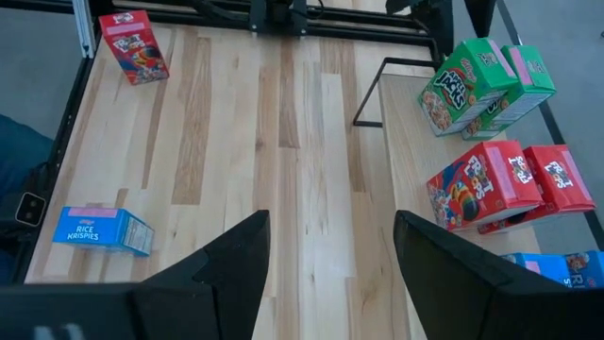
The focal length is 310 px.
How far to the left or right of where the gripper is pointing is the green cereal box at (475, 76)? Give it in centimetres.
Right 19.4 centimetres
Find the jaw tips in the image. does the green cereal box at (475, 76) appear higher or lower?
Higher
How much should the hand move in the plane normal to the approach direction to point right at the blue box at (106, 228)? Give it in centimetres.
Left 25.1 centimetres / down 13.6 centimetres
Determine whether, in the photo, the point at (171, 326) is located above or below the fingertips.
Below
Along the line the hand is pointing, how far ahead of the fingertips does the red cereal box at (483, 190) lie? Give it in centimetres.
19.4 centimetres
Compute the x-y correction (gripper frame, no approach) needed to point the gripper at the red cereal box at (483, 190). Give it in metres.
Right 0.176 metres / down 0.073 metres
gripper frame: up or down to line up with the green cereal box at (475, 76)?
Up
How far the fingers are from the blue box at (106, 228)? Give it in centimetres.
36.1 centimetres
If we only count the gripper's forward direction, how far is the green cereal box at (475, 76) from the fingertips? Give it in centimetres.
28.5 centimetres
